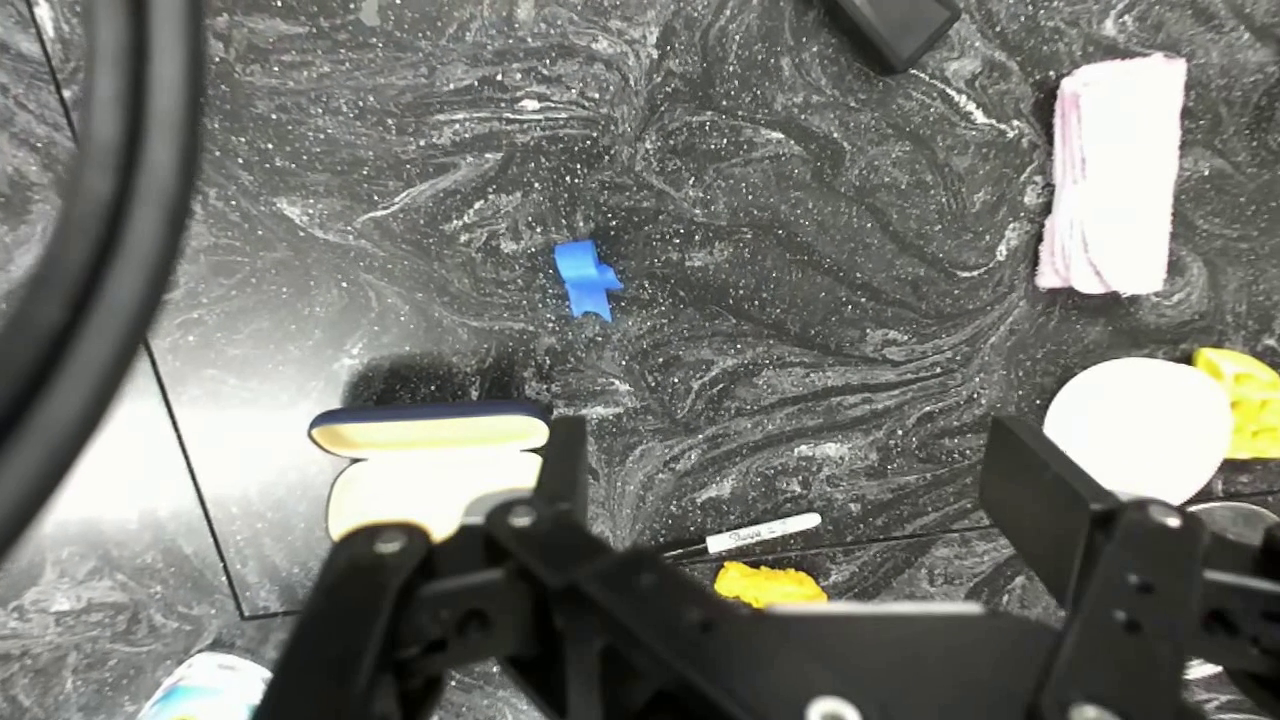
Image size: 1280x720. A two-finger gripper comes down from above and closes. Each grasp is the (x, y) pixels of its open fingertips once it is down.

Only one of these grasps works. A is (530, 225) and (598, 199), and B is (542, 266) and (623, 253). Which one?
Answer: B

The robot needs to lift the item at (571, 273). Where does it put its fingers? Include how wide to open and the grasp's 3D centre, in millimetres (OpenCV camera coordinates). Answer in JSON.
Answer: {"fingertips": [[551, 276], [619, 254]], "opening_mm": 46, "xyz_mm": [-39, -63, 477]}

